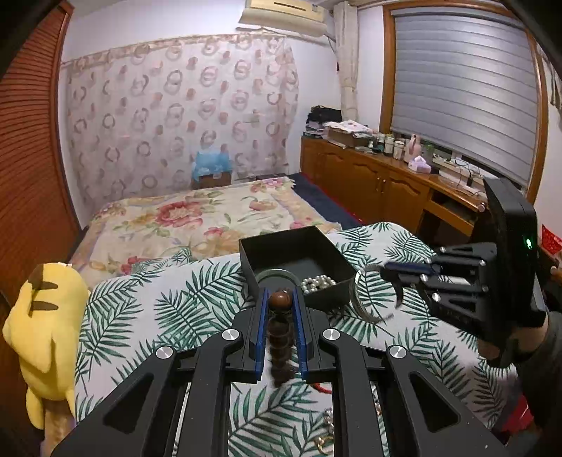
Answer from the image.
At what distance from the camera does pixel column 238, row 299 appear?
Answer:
29.0 centimeters.
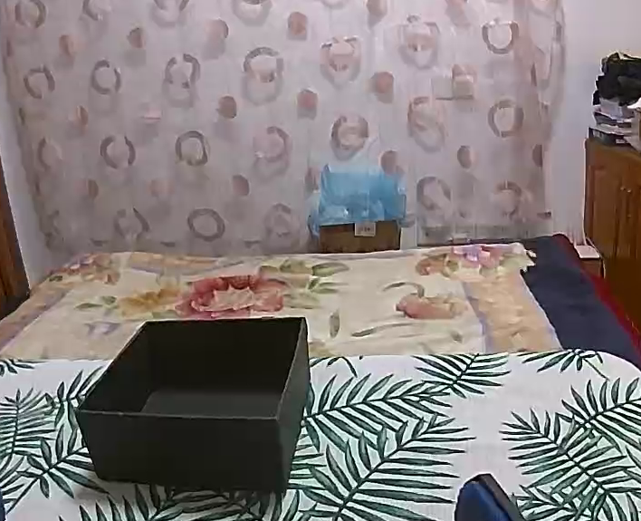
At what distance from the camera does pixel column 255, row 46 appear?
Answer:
207.8 centimeters.
